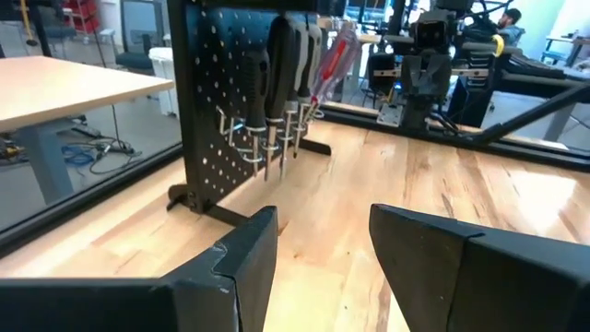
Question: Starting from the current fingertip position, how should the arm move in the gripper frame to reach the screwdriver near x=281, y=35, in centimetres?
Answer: 2.7 to the left; 7.9 up; 22.3 forward

